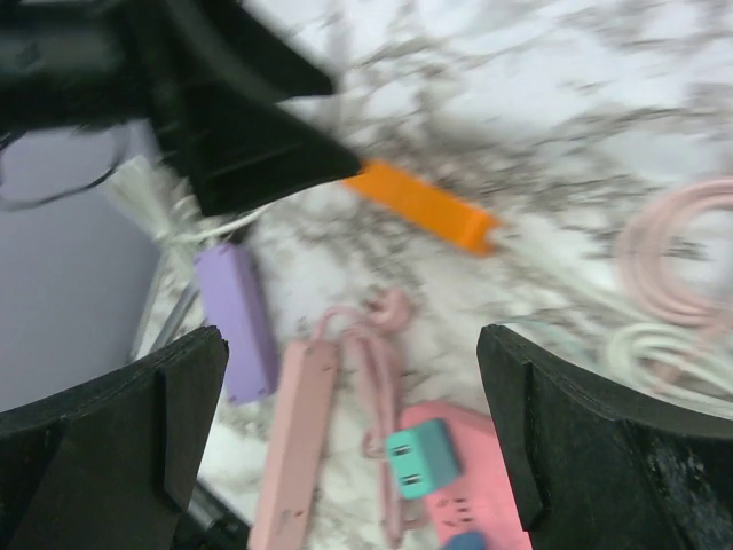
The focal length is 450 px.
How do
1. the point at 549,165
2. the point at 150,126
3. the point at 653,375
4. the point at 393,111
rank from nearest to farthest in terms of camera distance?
the point at 150,126 < the point at 653,375 < the point at 549,165 < the point at 393,111

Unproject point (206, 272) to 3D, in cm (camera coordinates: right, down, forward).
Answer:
(-16.6, -0.5, 45.6)

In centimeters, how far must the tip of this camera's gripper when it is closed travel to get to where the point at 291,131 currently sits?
10.7

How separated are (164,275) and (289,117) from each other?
466 millimetres

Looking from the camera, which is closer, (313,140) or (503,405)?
(503,405)

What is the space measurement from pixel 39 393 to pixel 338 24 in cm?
58.6

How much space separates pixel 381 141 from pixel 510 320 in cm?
21.0

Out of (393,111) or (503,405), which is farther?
(393,111)

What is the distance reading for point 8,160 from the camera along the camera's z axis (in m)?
0.474

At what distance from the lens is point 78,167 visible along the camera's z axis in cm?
52.7

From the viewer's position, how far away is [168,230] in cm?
47.2

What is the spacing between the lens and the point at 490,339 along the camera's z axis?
0.457 feet

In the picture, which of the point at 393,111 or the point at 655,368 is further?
the point at 393,111

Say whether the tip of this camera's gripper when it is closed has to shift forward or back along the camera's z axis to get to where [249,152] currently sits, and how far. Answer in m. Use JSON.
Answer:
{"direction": "forward", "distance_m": 0.056}

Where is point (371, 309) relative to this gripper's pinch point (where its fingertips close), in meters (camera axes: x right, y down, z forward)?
(0.008, 0.011, 0.270)

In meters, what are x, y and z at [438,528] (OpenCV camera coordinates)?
(0.048, 0.176, 0.312)

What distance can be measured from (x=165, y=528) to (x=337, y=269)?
0.348 m

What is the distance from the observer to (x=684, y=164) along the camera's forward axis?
305 mm

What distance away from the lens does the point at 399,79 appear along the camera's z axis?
435 millimetres

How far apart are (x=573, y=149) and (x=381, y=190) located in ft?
0.498

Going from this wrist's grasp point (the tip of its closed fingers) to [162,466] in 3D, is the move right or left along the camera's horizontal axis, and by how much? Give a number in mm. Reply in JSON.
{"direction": "left", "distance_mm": 42}

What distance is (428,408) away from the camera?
0.327 metres

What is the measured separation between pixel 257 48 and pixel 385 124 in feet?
0.620

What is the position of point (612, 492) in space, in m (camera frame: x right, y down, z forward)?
(0.038, 0.034, 0.070)

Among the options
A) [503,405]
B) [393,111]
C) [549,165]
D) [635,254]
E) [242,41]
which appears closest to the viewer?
[503,405]

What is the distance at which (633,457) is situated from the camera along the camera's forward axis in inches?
2.54

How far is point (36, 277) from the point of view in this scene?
52.9 cm
